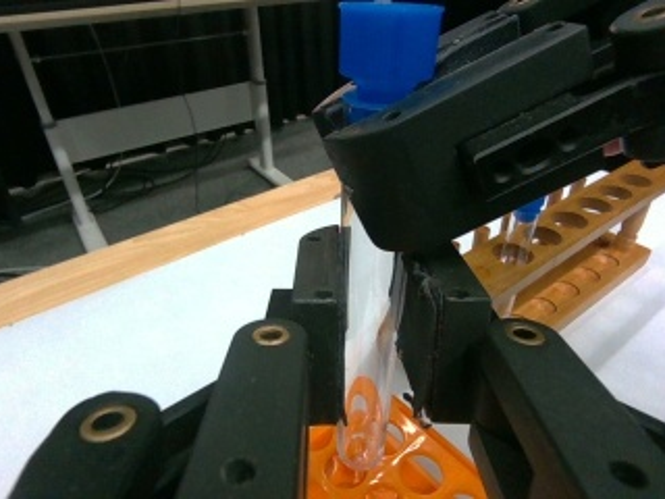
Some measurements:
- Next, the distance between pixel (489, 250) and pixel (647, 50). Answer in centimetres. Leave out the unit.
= 20.4
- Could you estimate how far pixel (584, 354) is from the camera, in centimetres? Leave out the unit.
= 30.5
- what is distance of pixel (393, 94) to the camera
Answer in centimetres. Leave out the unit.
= 6.6
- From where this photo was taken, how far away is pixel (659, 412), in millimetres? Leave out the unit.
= 267
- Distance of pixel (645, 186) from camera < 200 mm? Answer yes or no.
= No.
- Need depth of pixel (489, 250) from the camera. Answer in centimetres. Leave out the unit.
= 25.8
